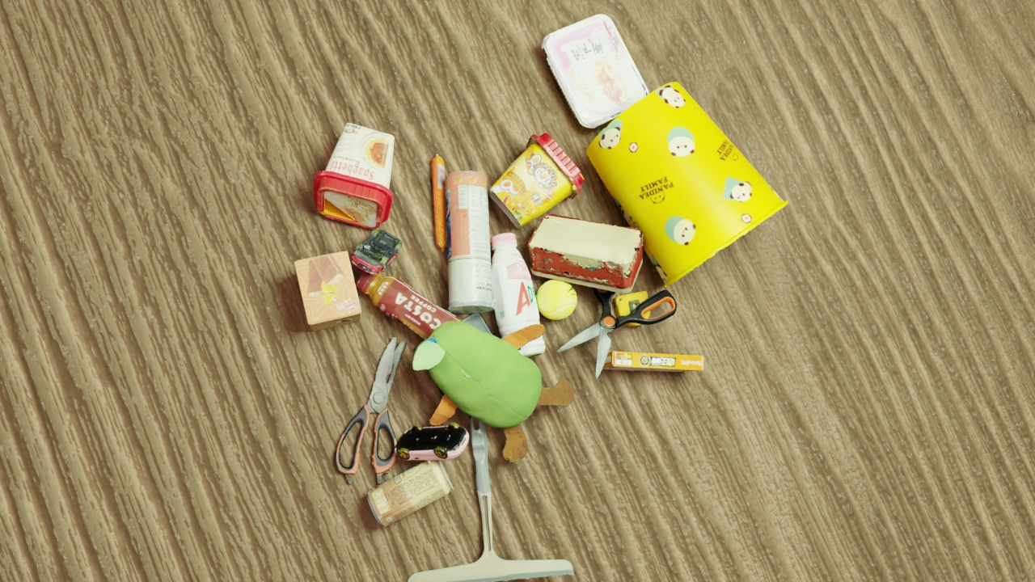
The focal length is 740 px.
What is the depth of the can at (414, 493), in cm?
108.7
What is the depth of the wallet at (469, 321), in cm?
116.0
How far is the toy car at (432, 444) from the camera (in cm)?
108.6
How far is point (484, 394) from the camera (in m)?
1.041
